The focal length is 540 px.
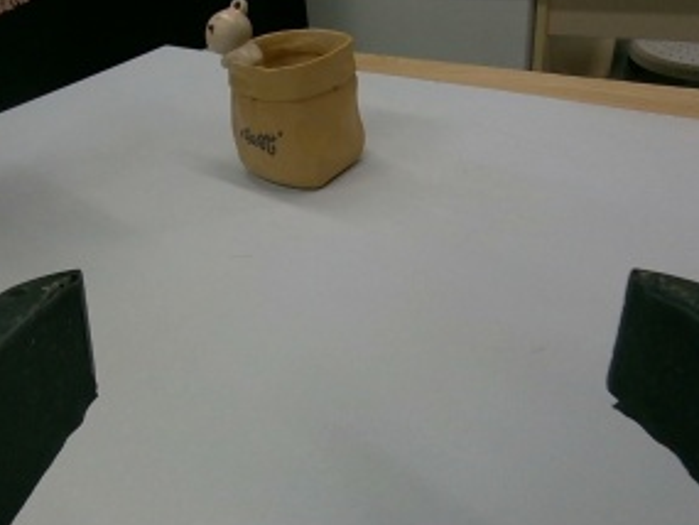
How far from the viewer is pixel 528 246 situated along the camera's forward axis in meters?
0.259

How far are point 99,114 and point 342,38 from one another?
30.3 centimetres

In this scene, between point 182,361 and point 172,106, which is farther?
point 172,106

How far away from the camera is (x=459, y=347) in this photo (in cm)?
21.4

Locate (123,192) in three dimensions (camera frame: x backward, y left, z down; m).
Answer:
(-0.355, 0.156, -0.048)

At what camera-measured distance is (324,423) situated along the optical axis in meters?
0.193

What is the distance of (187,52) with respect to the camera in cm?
63.2

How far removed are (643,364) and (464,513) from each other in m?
0.093

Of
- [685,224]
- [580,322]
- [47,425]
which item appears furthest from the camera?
[685,224]

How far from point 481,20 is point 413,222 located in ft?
4.287

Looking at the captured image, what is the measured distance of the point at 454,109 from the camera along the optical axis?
39.4cm

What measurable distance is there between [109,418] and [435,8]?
1.499m

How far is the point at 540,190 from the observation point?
29.7 centimetres

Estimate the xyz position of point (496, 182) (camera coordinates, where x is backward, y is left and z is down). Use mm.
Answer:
(-308, -82, -45)

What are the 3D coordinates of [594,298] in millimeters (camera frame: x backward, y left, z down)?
(-228, -100, 14)

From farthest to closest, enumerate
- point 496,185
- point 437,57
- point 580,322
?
point 437,57
point 496,185
point 580,322

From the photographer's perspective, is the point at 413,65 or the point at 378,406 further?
the point at 413,65

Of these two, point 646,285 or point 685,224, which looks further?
point 685,224

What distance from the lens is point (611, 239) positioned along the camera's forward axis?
0.256m

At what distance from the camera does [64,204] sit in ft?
1.160

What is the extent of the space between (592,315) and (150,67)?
0.563 m

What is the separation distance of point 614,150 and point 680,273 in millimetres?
112

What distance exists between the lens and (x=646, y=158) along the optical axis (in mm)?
310
